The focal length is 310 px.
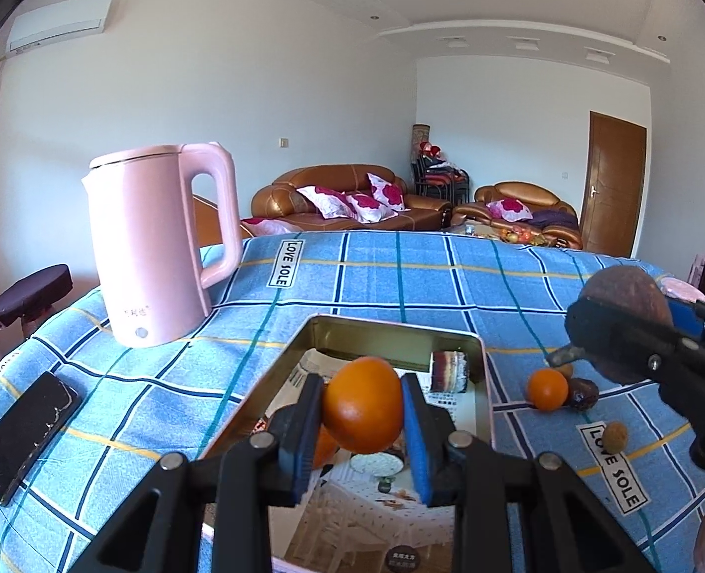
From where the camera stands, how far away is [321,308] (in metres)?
0.351

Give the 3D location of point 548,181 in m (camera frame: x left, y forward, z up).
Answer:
(-2.571, 3.256, 1.443)

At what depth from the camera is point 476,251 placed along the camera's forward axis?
43.1 centimetres

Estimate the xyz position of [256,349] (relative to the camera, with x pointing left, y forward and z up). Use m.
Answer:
(0.095, 0.285, -0.061)

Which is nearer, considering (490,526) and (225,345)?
(490,526)

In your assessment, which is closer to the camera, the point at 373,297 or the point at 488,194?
the point at 373,297

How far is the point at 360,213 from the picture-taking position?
2.468 meters

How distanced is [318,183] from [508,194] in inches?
92.68

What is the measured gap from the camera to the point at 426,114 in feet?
12.940

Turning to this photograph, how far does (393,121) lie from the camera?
366.3cm

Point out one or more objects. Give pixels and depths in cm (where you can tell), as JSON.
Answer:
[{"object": "open metal tin", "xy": [480, 343], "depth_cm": 22.0}, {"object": "black phone", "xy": [25, 435]}, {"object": "dark wrinkled fruit", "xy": [582, 396], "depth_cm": 18.8}, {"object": "small striped roll", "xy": [450, 371], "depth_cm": 21.4}, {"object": "pink kettle", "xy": [159, 244], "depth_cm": 27.0}]

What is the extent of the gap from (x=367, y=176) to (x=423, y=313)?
3.016 meters

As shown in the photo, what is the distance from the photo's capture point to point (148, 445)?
0.523 ft

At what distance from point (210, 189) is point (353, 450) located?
2431 millimetres

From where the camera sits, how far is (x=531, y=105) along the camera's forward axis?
3.025 meters

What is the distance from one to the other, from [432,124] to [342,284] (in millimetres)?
4465

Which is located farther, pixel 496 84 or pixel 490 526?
pixel 496 84

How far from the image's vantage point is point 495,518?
0.145 ft
